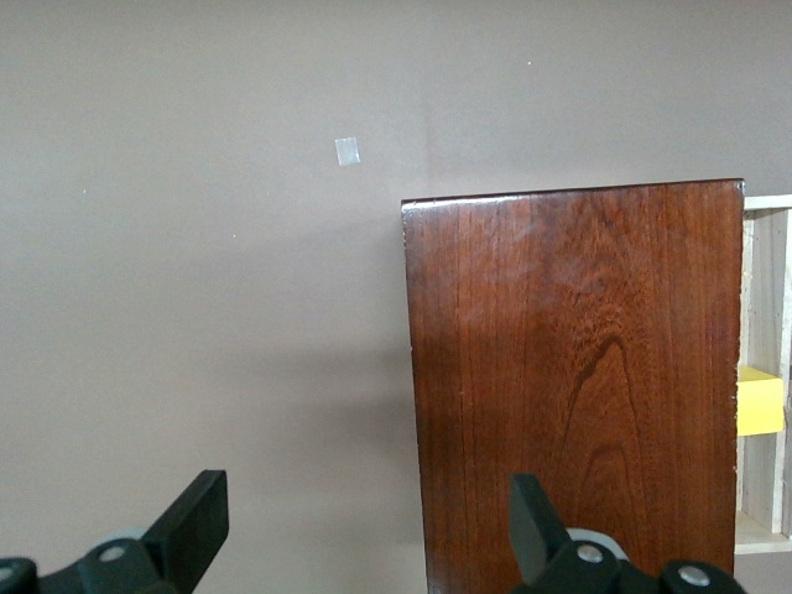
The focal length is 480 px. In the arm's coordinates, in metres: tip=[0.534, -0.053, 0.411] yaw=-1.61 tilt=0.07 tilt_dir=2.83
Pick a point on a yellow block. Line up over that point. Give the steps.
Yellow block: at (760, 390)
Spot straight below the gripper: (398, 298)
Error right in the image ≈ 0.318 m
Error up in the image ≈ -0.059 m
Image right, in the arm's axes = (cos(yaw), sin(yaw)) = (cos(-1.61), sin(-1.61)) = (-0.039, -0.999)
Image up, in the arm's axes = (-sin(yaw), cos(yaw)) = (0.999, -0.039)
Move = error right × image right + error up × image up = 0.318 × (-0.039, -0.999) + (-0.059) × (0.999, -0.039) = (-0.071, -0.315) m
New position = tip + move = (0.534, -0.053) + (-0.071, -0.315) = (0.463, -0.368) m
Distance to move = √((-0.071)² + (-0.315)²) = 0.323 m
Already lined up (within 0.02 m)? 0.323 ≥ 0.02, so no
